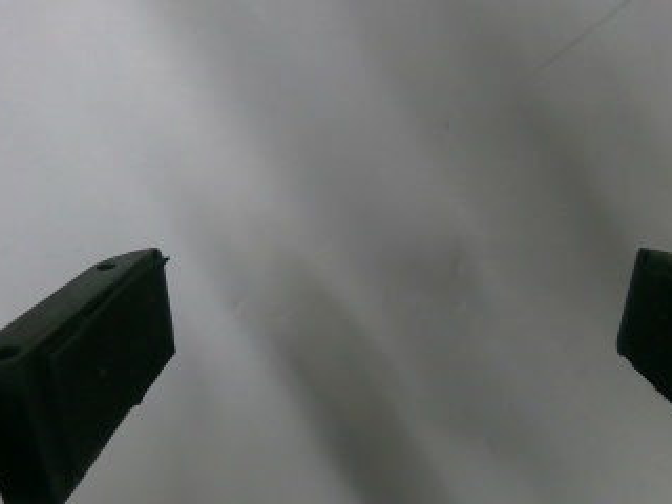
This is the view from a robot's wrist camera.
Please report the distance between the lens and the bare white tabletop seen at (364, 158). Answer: About 13.4 centimeters from the camera.
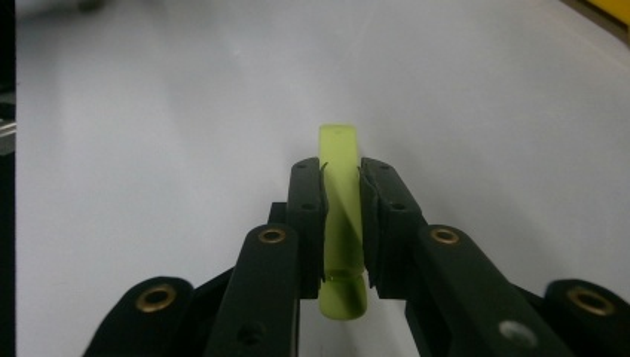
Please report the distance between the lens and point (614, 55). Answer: About 15.9 centimeters from the camera.
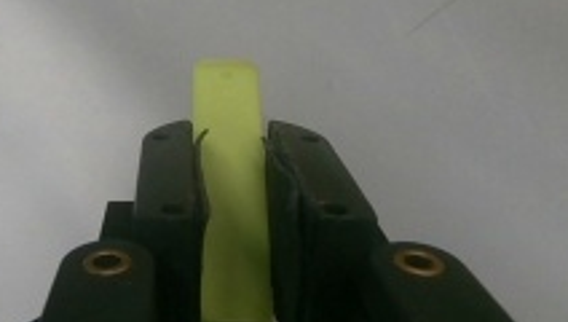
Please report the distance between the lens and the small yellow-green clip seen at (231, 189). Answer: About 9.7 centimeters from the camera.
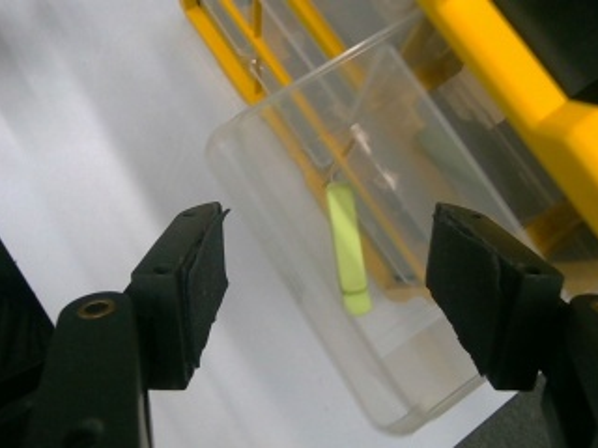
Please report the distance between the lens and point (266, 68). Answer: About 35.8 centimeters from the camera.
